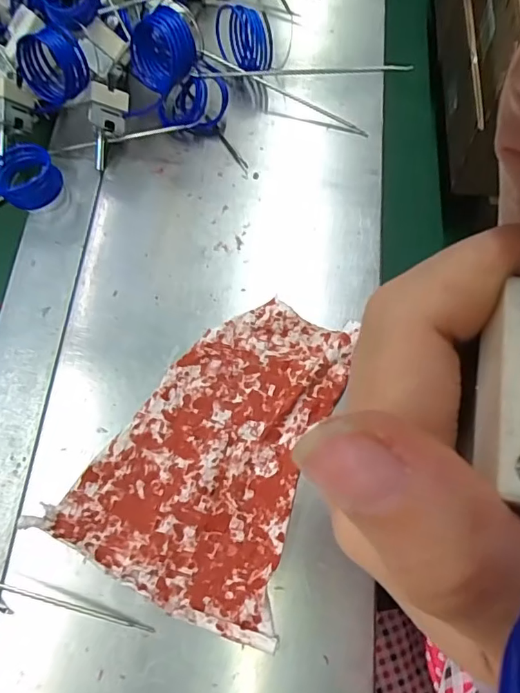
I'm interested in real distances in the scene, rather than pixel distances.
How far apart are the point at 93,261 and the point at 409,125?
43.63 inches

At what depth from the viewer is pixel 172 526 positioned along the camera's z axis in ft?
0.949

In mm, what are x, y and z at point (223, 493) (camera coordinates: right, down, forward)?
(-22, 91, 298)

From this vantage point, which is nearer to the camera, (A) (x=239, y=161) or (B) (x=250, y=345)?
(B) (x=250, y=345)

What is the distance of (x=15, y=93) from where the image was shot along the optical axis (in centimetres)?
37.1

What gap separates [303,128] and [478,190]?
790mm

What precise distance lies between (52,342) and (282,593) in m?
0.226

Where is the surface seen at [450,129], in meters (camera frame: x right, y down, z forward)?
(0.433, -0.489, 1.125)

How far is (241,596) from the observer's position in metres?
0.272

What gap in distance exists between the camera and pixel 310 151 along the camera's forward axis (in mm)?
407

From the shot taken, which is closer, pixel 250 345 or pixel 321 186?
pixel 250 345

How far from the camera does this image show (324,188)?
0.392 meters

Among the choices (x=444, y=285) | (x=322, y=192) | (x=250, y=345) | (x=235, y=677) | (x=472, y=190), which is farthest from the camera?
(x=472, y=190)

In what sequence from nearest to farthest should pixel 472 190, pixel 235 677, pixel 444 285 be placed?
pixel 444 285
pixel 235 677
pixel 472 190

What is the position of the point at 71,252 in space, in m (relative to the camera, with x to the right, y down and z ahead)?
(-0.137, -0.067, 0.377)

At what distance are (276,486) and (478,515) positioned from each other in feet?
0.796

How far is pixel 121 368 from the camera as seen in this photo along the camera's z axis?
1.104ft

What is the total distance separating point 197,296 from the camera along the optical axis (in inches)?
14.04

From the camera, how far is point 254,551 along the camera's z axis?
286mm

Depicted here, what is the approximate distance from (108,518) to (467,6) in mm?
1212

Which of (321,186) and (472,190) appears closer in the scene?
(321,186)

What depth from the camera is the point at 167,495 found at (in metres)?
0.299

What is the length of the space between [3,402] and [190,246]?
166mm
